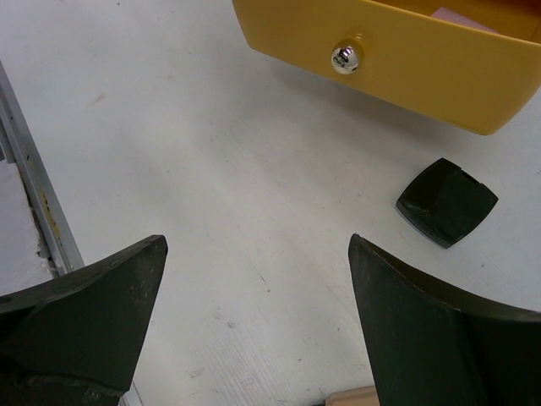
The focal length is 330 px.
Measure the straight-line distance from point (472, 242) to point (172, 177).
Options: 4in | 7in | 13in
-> 13in
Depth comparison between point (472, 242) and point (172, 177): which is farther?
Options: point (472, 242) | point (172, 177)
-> point (172, 177)
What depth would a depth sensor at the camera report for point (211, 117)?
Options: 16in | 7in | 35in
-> 16in
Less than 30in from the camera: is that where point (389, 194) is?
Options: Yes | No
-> Yes
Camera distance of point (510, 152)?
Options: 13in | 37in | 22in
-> 13in
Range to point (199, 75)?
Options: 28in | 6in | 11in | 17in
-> 17in
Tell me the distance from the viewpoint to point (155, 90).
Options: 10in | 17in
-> 17in
